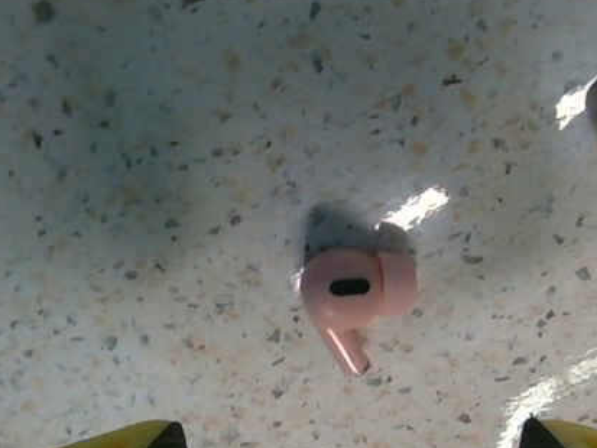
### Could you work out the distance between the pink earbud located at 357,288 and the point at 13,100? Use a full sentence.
The pink earbud located at 357,288 and the point at 13,100 sit about 2.7 inches from each other.

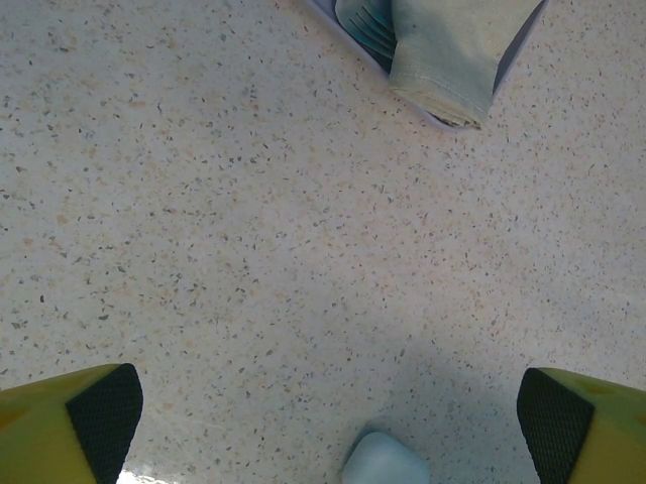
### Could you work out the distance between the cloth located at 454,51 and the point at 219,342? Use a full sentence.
The cloth located at 454,51 and the point at 219,342 sit about 9.0 inches from each other.

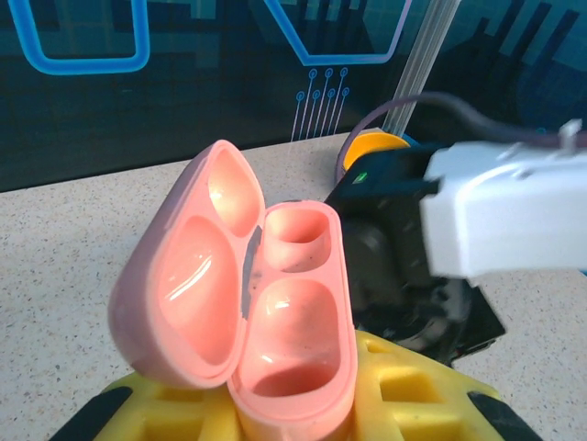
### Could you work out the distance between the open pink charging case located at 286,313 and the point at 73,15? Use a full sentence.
The open pink charging case located at 286,313 and the point at 73,15 sit about 18.2 inches from each other.

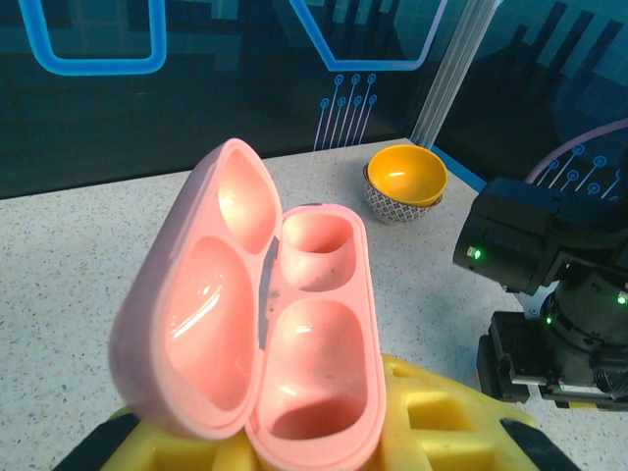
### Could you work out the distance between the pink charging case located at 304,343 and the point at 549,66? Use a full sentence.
The pink charging case located at 304,343 and the point at 549,66 sit about 29.0 inches from each other.

